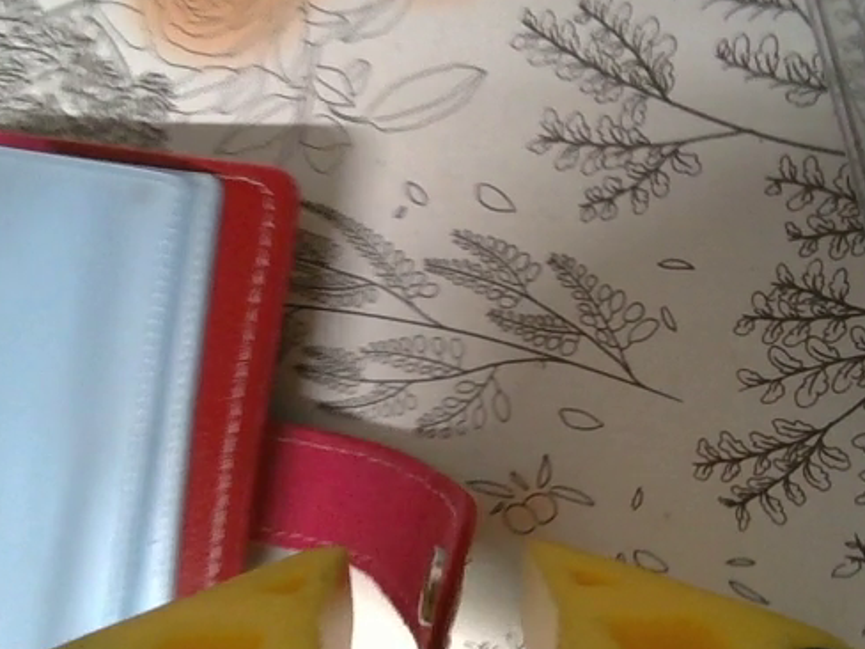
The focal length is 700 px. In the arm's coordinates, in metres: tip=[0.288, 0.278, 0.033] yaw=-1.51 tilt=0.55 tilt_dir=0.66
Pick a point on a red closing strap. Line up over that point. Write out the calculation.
Red closing strap: at (380, 518)
Going straight down, the gripper lands at: (458, 554)
Error right in the picture ≈ -0.014 m
Error up in the picture ≈ 0.003 m
Picture right, in the arm's axes = (cos(yaw), sin(yaw)) = (cos(-1.51), sin(-1.51)) = (0.061, -0.998)
Picture up, in the arm's axes = (-sin(yaw), cos(yaw)) = (0.998, 0.061)
Move = error right · picture right + error up · picture up = -0.014 · (0.061, -0.998) + 0.003 · (0.998, 0.061) = (0.002, 0.014) m
Target = tip + move = (0.288, 0.278) + (0.002, 0.014) = (0.290, 0.292) m
Distance to move = √(0.002² + 0.014²) = 0.014 m
Lined up to begin with (within 0.02 m)? 0.014 < 0.02, so yes
